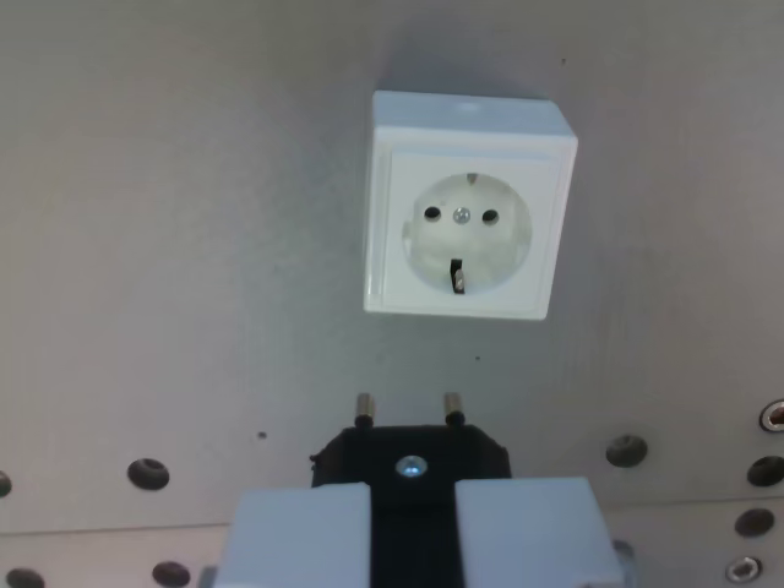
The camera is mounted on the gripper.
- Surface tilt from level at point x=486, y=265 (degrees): 64
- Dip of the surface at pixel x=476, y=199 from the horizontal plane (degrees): 23
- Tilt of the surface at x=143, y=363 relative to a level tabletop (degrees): 0
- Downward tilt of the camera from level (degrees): 65
